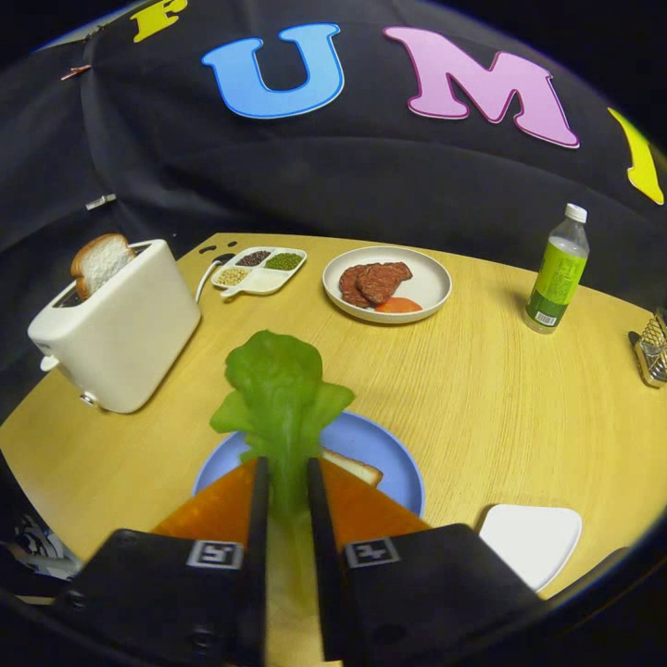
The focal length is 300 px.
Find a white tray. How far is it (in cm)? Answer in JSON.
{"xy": [262, 281], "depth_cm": 51.6}
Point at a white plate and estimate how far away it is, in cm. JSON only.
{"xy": [426, 288], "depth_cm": 45.2}
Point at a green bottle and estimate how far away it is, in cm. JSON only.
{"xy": [546, 318], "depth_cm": 32.5}
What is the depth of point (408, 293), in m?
0.455
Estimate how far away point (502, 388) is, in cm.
29.5
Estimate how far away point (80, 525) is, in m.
0.226
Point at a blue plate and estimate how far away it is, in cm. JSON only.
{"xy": [357, 436], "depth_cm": 27.2}
